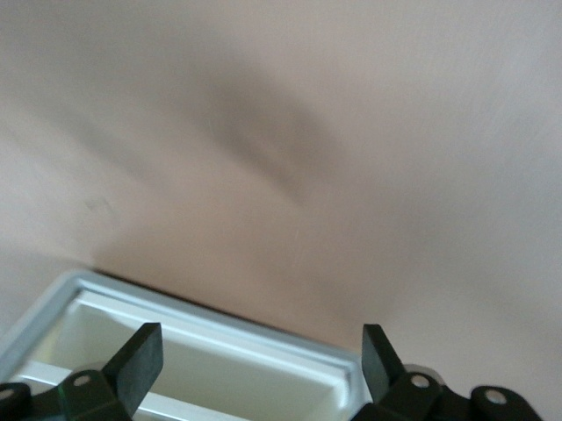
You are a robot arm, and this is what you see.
From the viewpoint of this photo, point (421, 141) is 195 mm away.
The z-distance from the camera to point (443, 231) is 228 mm.
The estimated depth of point (317, 103) from the camera is 191 mm.
Seen from the camera, of point (544, 324) and point (294, 137) the further one is point (544, 324).
